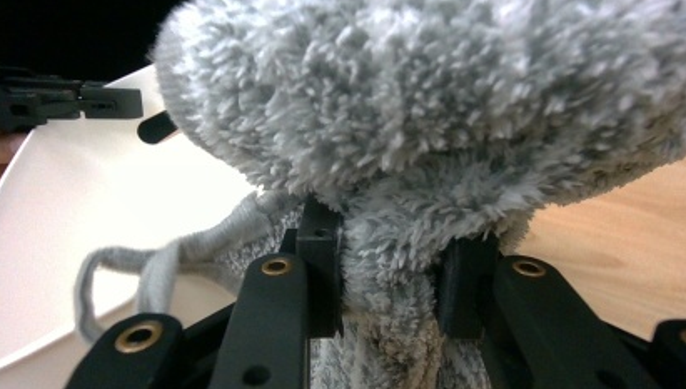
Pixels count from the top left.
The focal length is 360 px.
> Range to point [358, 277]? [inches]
It's roughly 3.1 inches from the lens.
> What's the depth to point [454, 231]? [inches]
I'd estimate 2.9 inches.
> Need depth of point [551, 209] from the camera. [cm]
Point [551, 209] sits about 26.3 centimeters away.
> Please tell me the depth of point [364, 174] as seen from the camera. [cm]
Roughly 6.9 centimeters from the viewpoint.
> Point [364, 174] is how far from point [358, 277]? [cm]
I'd say 2.4 centimeters.
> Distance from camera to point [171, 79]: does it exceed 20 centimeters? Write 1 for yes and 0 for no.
0
